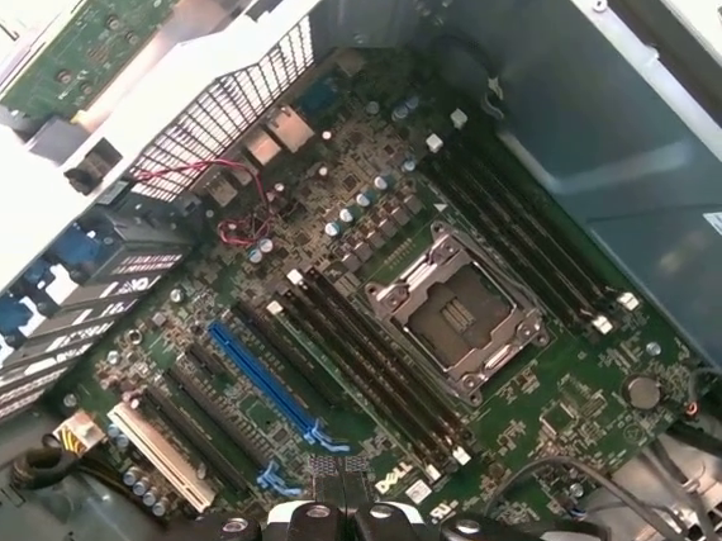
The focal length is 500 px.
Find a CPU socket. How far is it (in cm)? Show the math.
Location: (456, 304)
Edges: (413, 264), (510, 359)
Size in the image = √((510 − 413)² + (359 − 264)²) = 136 px
True size ≈ 8.5 cm
Distance = focal length × true size / size in the image = 500 × 8.5 / 136 = 31.2 cm
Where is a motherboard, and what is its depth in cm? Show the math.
Location: (422, 323)
Edges: (186, 514), (549, 196)
Size in the image = √((549 − 186)² + (514 − 196)²) = 483 px
True size ≈ 31.0 cm
Distance = focal length × true size / size in the image = 500 × 31.0 / 483 = 32.1 cm
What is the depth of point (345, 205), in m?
0.316
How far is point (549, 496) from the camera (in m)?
0.318
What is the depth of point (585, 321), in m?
0.300
